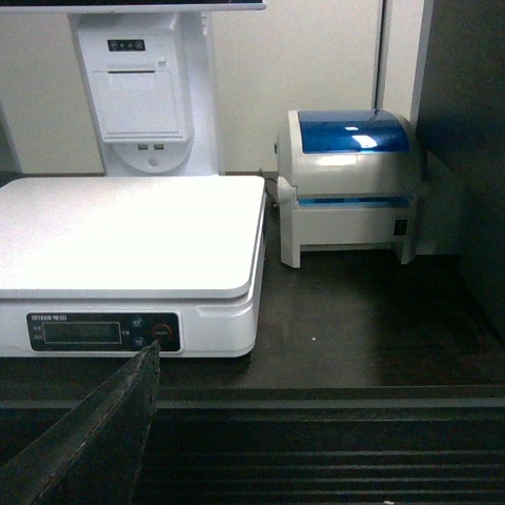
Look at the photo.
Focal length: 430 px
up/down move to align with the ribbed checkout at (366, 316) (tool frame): 209 mm down
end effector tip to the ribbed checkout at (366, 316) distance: 365 mm
